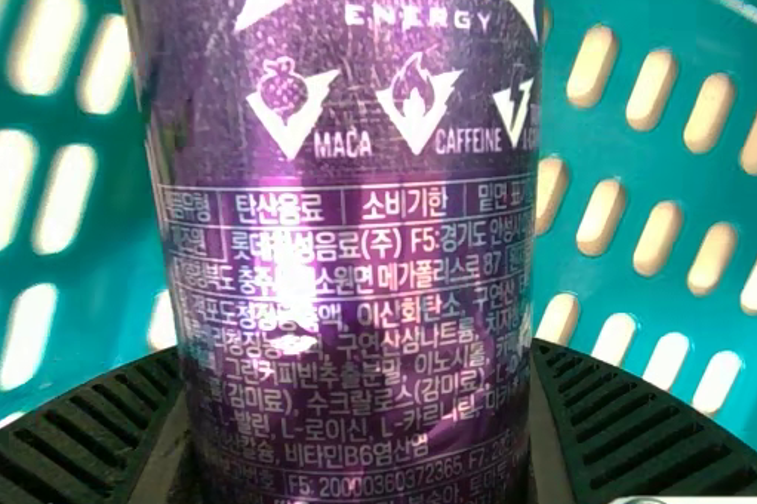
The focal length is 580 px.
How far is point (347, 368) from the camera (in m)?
0.074
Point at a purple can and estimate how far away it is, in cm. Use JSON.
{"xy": [341, 105], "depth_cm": 6.7}
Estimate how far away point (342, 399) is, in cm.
7.5
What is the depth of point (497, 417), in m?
0.084
